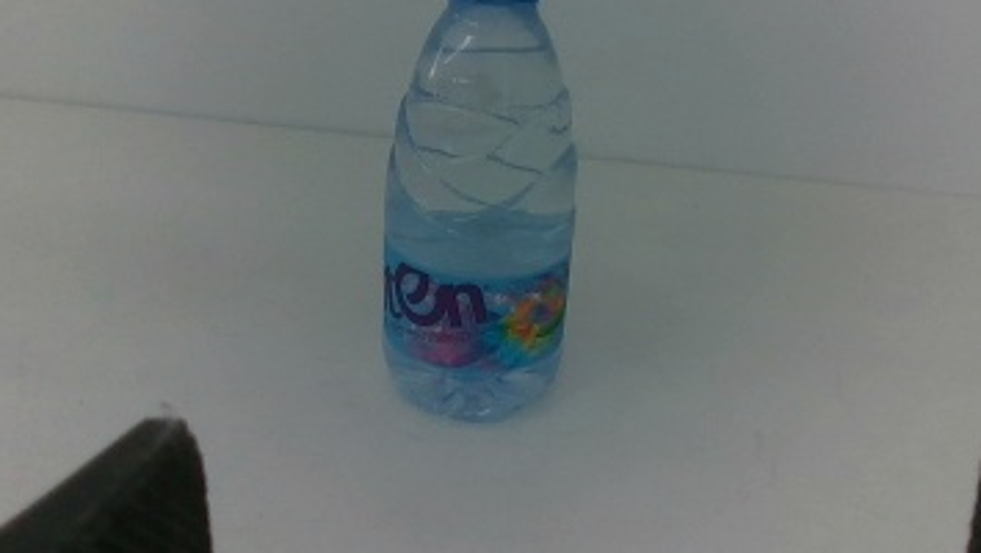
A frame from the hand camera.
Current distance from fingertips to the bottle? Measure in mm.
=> 284 mm.
